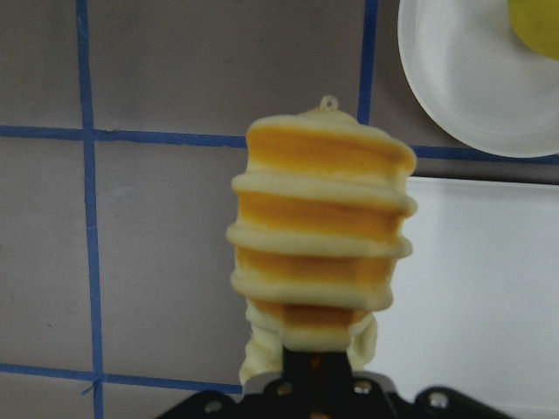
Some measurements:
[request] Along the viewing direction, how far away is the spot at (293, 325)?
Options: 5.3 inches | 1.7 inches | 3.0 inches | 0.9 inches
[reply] 5.3 inches
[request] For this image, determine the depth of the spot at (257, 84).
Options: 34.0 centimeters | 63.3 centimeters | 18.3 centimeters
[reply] 34.0 centimeters
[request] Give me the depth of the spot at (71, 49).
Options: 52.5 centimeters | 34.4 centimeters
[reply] 34.4 centimeters
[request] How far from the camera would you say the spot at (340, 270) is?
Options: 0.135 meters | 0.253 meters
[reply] 0.135 meters
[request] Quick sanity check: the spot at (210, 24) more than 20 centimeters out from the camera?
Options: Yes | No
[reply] Yes
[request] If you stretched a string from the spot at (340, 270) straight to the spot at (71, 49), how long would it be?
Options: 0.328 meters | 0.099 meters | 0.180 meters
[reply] 0.328 meters
